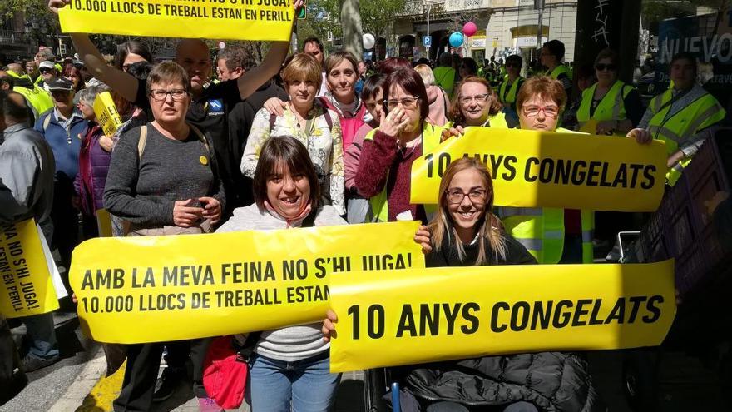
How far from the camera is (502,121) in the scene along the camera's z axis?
12.1 ft

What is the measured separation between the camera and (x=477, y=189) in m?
2.68

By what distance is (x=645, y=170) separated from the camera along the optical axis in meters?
3.29

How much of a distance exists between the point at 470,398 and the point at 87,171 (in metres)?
3.91

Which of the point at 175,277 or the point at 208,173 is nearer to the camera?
the point at 175,277

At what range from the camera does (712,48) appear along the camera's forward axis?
6117 mm

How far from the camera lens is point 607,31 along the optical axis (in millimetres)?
8797

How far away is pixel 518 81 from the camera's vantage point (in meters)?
9.82

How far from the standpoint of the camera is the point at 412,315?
2.36 meters

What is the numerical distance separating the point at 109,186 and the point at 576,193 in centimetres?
246

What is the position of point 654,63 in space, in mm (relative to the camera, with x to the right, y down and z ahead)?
(3757, -1854, 7840)

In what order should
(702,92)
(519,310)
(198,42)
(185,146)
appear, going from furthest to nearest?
(702,92) > (198,42) > (185,146) > (519,310)

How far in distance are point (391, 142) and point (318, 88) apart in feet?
2.94

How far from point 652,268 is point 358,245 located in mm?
1247

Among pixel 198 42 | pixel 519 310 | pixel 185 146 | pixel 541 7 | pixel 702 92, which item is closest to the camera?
pixel 519 310

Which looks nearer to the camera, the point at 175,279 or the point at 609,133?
the point at 175,279

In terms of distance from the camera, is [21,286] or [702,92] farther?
[702,92]

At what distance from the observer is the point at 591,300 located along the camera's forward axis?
2469 millimetres

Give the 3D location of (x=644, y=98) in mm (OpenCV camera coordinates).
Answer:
(3741, -1443, 8086)

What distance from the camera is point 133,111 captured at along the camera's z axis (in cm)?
401

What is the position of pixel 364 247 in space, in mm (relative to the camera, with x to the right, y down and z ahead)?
(-6, 185, 2678)

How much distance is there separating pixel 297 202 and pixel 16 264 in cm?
213

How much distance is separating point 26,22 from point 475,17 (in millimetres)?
41490
